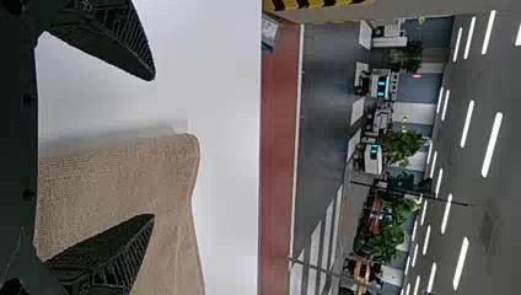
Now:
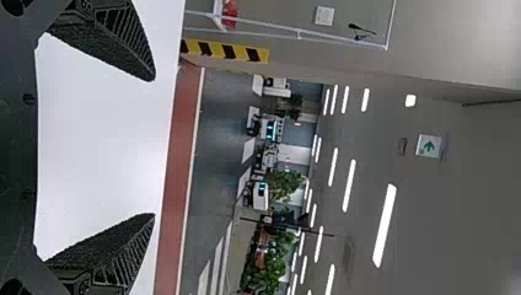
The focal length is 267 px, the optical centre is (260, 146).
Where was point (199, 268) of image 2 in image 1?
[311, 227]
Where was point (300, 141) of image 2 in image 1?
[421, 97]
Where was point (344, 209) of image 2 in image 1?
[484, 174]
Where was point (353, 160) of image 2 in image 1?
[498, 113]
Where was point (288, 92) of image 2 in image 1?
[403, 41]
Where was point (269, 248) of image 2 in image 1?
[385, 215]
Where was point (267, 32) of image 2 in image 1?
out of view
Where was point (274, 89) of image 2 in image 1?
[386, 39]
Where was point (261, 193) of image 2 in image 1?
[373, 156]
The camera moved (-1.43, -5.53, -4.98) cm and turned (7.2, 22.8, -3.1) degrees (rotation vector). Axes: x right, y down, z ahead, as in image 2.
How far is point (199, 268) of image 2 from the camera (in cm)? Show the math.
Match in image 1: (311, 227)
Lens distortion: small
Without the rotation = (311, 227) rotated by (-7.2, -22.8, 3.1) degrees = (197, 266)
Shift in x = 197 - 199 = -2 px, too small to triangulate
Depth by eye: about 425.5 cm
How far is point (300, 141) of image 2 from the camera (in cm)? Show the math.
Match in image 1: (421, 97)
Lens distortion: small
Without the rotation = (421, 97) rotated by (-7.2, -22.8, 3.1) degrees = (299, 141)
Shift in x = 299 - 300 = -1 px, too small to triangulate
Depth by eye: about 1329.4 cm
